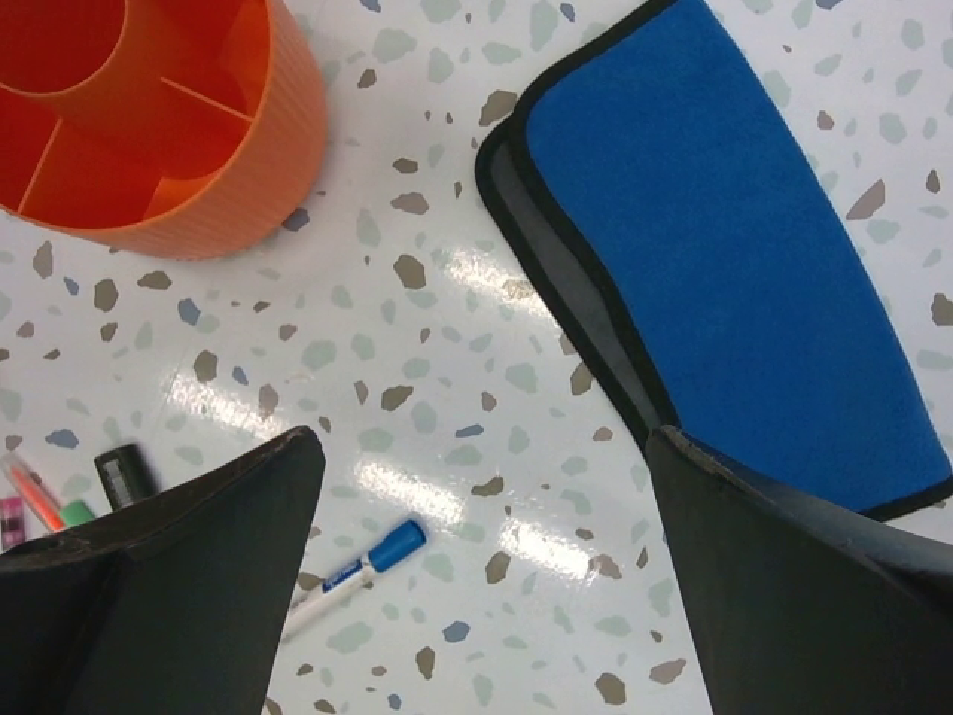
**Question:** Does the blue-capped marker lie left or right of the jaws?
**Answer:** left

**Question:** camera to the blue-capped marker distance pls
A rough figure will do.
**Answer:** 326 millimeters

